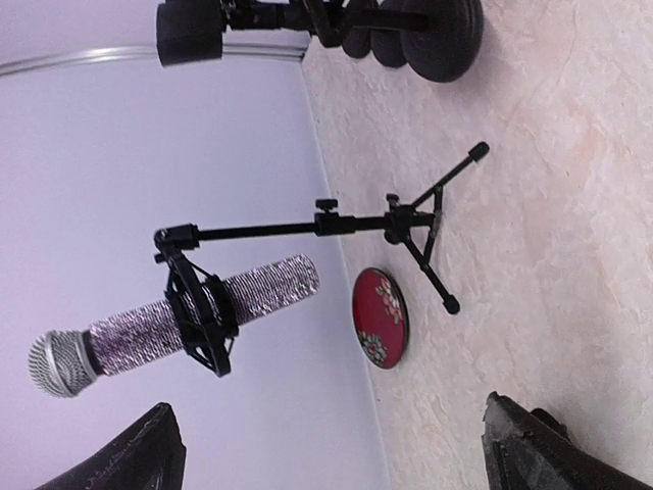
Q1. Checking: how far is the small tripod stand at [402, 218] from my camera right now?
A1. I'd say 37.3cm.

Q2. Looking at the gripper, is the small tripod stand at [402, 218] off to its left or its right?
A2. Right!

